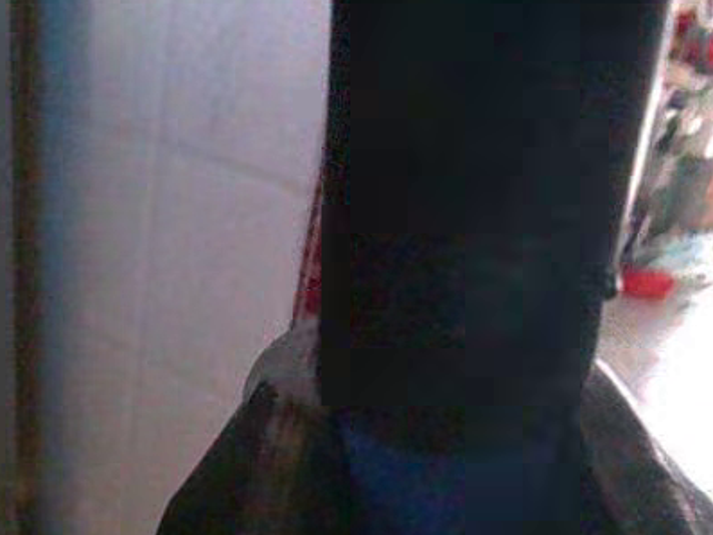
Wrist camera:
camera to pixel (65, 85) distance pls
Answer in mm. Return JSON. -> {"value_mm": 772}
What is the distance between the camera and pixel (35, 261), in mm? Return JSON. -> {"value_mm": 852}
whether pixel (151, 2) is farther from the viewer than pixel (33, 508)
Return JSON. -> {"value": false}
